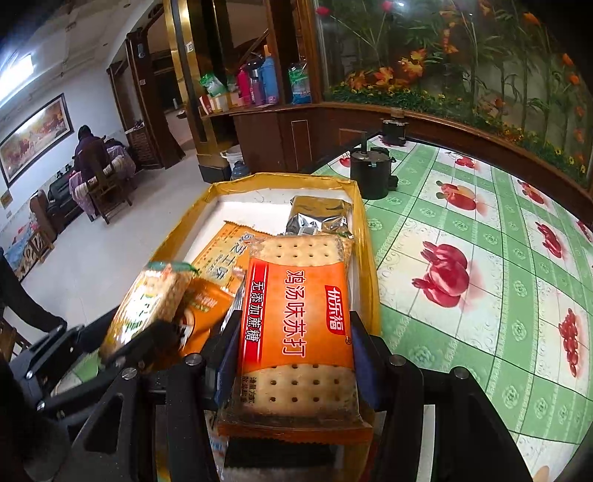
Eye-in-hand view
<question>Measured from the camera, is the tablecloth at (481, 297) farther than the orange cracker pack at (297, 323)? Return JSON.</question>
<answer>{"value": true}</answer>
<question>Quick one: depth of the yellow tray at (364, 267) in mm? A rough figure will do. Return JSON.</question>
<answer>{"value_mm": 162}</answer>
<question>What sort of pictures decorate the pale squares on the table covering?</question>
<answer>Red fruit</answer>
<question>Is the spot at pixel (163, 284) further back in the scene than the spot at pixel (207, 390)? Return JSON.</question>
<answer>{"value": true}</answer>
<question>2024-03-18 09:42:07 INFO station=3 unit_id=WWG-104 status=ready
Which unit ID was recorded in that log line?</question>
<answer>The unit ID recorded in the log line is WWG-104.</answer>
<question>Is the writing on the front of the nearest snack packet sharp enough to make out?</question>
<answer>Yes, the writing on the nearest packet is clear and easy to make out.</answer>
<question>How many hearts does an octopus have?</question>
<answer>An octopus has three hearts.</answer>
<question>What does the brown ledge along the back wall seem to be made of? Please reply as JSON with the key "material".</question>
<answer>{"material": "wood"}</answer>
